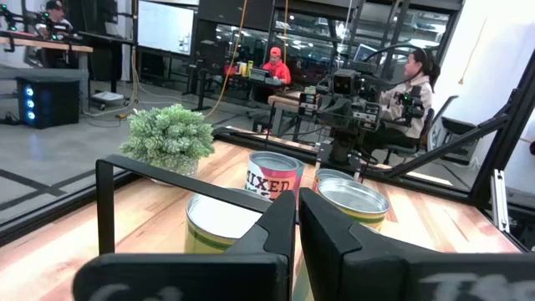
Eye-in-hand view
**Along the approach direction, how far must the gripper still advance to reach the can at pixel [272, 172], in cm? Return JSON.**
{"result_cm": 14}

